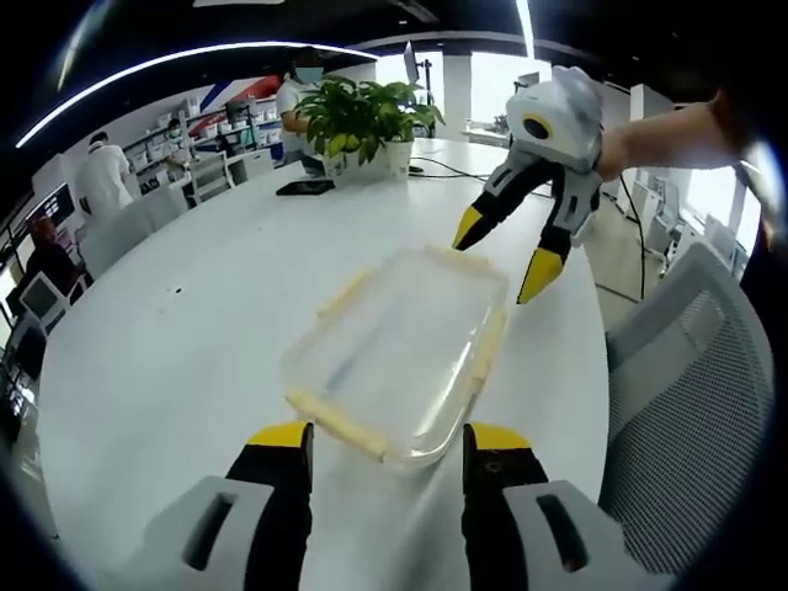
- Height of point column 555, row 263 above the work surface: 99 millimeters.
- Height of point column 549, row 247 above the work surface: 106 millimeters.
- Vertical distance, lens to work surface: 192 millimeters.
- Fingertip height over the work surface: 72 millimeters.
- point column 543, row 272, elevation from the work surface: 91 millimeters.
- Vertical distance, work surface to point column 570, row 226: 125 millimeters.
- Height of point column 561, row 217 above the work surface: 128 millimeters.
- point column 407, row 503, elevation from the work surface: 0 millimeters.
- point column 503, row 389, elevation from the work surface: 0 millimeters.
